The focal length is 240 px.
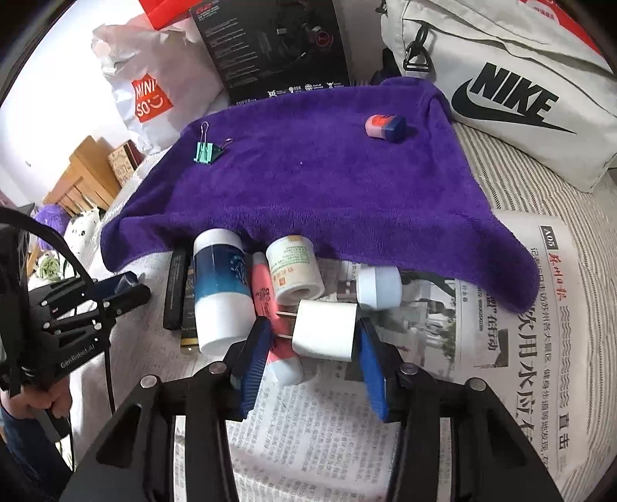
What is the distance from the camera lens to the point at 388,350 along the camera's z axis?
86 millimetres

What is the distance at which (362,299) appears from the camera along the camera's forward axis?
4.45 inches

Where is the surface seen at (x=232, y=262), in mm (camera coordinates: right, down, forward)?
(-48, 0, 135)

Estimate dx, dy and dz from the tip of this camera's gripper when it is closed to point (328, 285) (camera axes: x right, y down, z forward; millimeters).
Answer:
(8, -22, 16)

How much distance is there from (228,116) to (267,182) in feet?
0.552

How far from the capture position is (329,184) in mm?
183

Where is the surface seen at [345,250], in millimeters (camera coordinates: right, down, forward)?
(19, -7, 139)

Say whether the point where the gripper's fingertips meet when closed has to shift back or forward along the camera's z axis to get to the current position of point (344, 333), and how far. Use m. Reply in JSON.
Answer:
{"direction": "back", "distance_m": 0.026}

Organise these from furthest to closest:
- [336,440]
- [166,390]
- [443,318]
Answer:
[443,318] > [336,440] > [166,390]

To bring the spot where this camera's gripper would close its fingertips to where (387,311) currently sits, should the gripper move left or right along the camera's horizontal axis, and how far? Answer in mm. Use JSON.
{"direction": "right", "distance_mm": 41}

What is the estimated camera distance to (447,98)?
0.596 feet

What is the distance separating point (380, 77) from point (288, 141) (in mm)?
210

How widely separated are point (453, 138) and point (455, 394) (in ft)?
0.563

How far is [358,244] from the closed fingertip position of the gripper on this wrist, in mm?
53

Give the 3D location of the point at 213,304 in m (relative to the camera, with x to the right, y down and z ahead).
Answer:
(-0.053, 0.022, 0.115)

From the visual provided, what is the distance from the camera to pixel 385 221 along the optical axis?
4.53 inches

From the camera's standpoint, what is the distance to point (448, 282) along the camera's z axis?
4.94 inches

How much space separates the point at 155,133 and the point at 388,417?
0.493 m

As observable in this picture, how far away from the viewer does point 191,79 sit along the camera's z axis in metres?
0.259

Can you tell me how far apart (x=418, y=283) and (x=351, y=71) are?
34.6cm

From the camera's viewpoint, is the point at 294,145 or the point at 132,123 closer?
the point at 294,145

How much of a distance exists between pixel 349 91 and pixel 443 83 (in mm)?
109

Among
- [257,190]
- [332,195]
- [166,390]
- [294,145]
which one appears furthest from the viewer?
[294,145]

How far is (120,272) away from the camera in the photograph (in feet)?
0.680

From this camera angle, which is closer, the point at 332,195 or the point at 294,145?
the point at 332,195

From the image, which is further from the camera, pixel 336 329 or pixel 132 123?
pixel 132 123

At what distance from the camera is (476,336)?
0.105 meters
